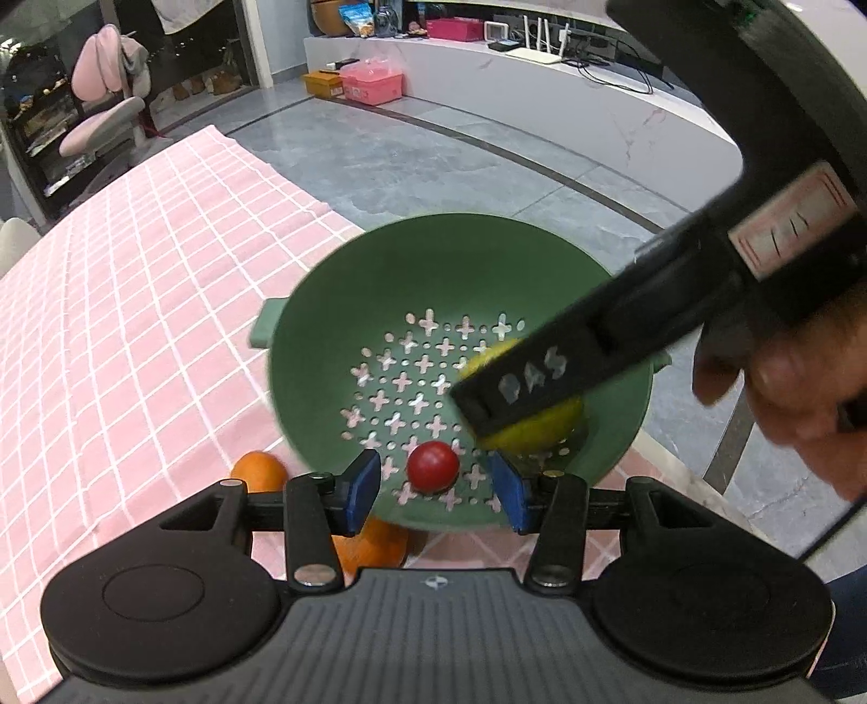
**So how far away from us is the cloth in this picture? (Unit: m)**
0.335 m

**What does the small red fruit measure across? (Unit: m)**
0.030 m

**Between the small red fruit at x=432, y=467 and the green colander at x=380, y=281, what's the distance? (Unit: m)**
0.125 m

